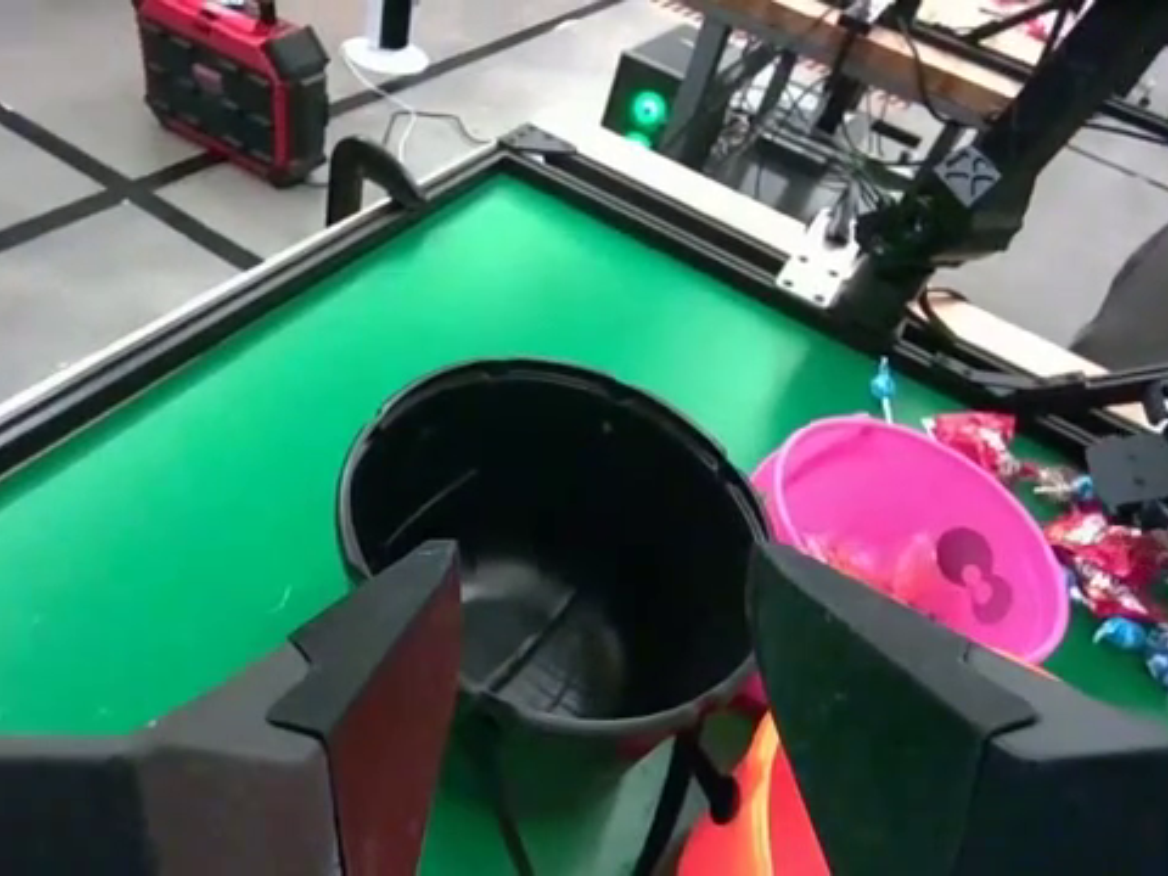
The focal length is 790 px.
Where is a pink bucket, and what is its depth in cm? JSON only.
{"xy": [874, 495], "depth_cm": 46.7}
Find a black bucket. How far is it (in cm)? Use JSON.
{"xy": [524, 461], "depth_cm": 39.5}
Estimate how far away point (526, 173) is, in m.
0.762
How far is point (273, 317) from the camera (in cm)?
55.3
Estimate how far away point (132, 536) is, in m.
0.414
